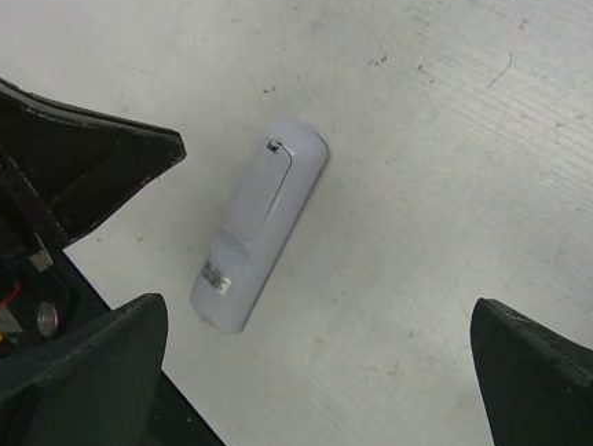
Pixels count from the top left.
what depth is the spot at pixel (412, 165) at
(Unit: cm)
Roughly 29.8 centimetres from the viewpoint.

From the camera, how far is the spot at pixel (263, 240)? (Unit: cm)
Approximately 33.2 centimetres.

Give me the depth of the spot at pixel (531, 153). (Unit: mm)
Estimated at 261 millimetres.

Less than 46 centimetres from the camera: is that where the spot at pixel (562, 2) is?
yes

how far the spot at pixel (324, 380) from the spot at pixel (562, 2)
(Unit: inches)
Approximately 9.5 inches.

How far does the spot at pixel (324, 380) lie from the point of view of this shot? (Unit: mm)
Approximately 323 millimetres.

